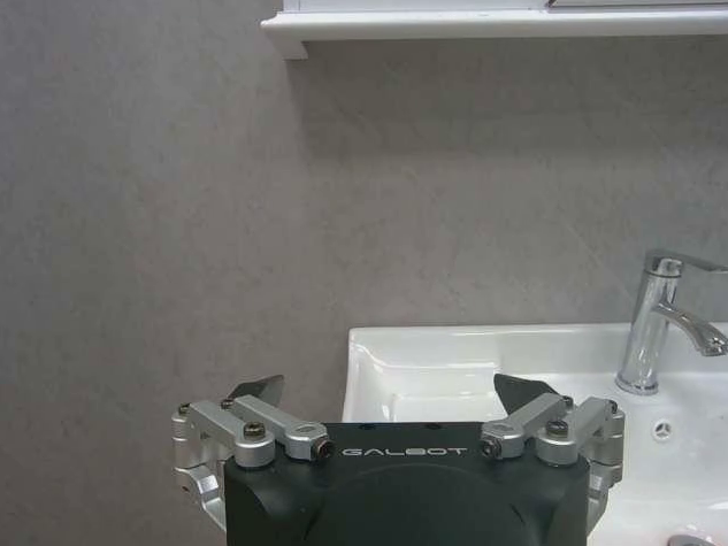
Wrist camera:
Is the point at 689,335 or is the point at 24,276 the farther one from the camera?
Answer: the point at 24,276
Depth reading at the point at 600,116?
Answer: approximately 23.3 inches
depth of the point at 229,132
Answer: approximately 23.8 inches
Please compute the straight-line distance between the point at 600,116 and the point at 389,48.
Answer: approximately 11.4 inches
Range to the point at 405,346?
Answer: approximately 25.3 inches
